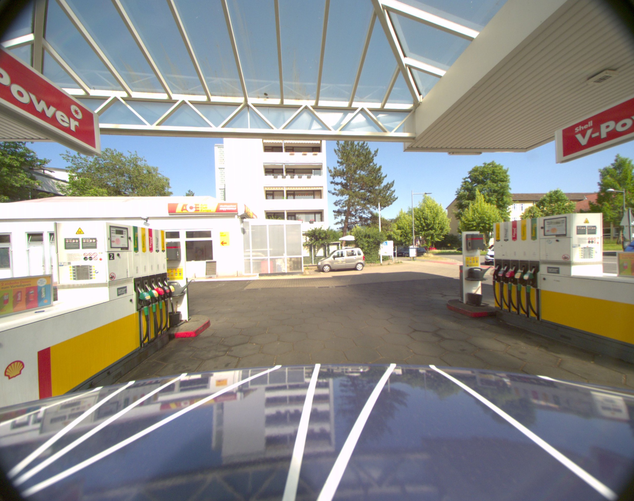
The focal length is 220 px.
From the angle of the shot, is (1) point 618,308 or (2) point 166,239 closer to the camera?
(1) point 618,308

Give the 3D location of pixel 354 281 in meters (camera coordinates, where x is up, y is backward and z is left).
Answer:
(-1.45, -11.12, -1.83)

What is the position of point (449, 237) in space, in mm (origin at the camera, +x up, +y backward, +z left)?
(4180, -60854, -35990)

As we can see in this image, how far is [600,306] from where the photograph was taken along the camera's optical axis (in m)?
2.90

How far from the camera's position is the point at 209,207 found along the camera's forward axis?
12549 millimetres

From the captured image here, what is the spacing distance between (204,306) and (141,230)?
346 inches

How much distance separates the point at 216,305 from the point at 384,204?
21885 mm

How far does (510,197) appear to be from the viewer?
5083 cm

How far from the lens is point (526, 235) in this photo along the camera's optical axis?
12.5 ft

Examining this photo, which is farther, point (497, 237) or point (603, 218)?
point (603, 218)

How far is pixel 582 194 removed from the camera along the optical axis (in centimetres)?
6469

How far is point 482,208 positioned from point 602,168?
2758 centimetres

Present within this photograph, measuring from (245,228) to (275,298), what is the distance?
707 centimetres

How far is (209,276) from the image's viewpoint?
12634 mm

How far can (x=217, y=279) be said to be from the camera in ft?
41.6

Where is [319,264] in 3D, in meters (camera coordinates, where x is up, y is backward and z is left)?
(-0.81, -15.79, -0.07)

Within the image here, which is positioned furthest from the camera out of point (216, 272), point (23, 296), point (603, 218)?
point (603, 218)

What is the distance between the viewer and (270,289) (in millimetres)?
9816

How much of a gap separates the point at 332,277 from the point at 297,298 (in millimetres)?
5400

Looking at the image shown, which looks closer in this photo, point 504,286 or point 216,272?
point 504,286

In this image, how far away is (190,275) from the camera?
505 inches

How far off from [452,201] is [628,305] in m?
75.6

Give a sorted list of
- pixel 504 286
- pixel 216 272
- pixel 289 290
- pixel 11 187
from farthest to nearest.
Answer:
pixel 11 187, pixel 216 272, pixel 289 290, pixel 504 286
